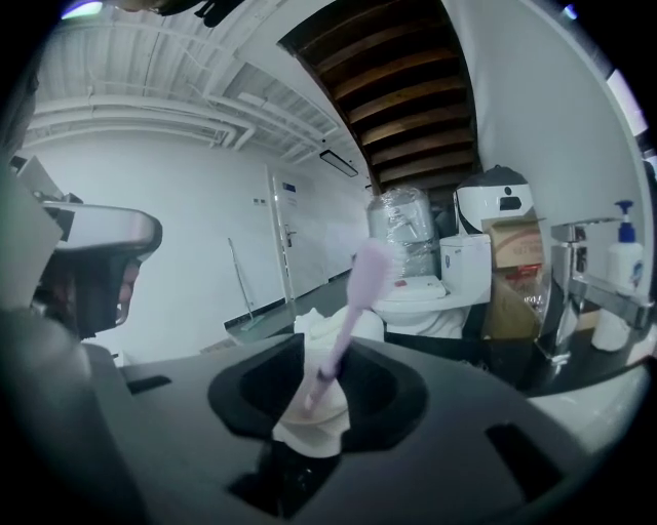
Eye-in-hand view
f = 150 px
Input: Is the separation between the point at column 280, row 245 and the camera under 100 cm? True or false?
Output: false
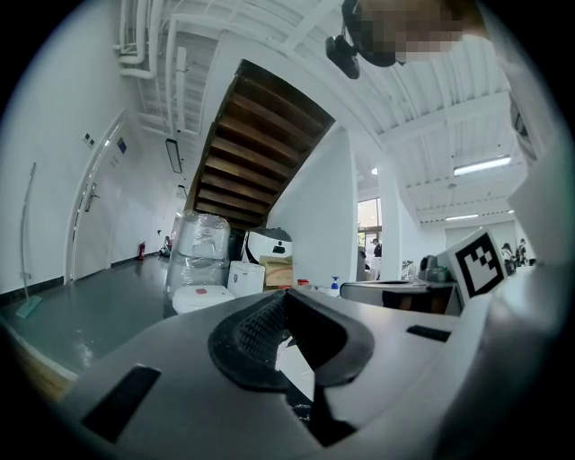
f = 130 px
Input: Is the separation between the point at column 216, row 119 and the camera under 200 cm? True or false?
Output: true
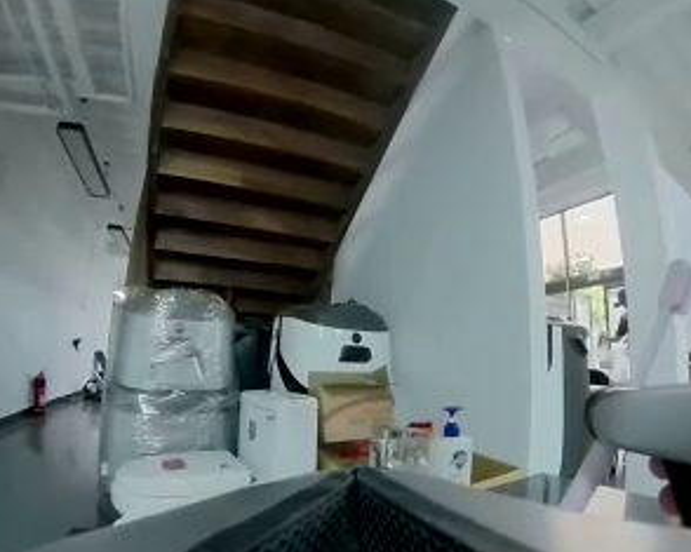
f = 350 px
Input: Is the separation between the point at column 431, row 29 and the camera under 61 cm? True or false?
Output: false
